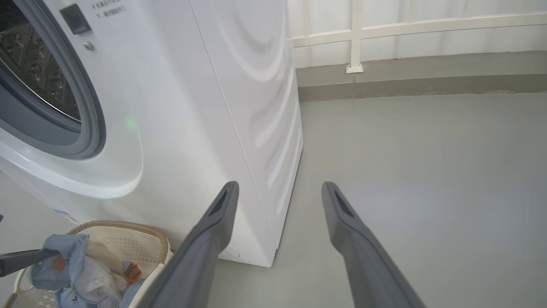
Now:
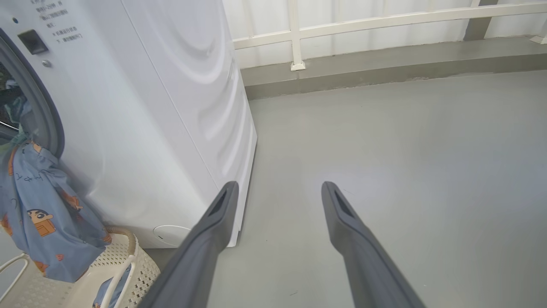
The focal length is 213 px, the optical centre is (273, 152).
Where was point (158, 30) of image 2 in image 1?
[218, 12]
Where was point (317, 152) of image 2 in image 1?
[373, 169]
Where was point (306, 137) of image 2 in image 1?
[359, 149]
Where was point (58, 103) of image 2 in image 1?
[101, 93]
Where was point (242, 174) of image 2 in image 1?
[286, 185]
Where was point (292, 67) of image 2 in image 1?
[348, 70]
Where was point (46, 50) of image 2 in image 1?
[88, 30]
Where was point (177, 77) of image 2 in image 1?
[233, 71]
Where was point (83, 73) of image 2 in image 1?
[126, 59]
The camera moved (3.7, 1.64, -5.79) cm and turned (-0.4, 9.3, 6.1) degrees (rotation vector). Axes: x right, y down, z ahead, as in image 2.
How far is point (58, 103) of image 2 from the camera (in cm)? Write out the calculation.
In image 1: (101, 93)
Lens distortion: too large to triangulate
Estimated depth ≈ 24.5 cm
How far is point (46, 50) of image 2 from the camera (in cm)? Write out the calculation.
In image 1: (88, 30)
Lens distortion: too large to triangulate
Estimated depth ≈ 20.1 cm
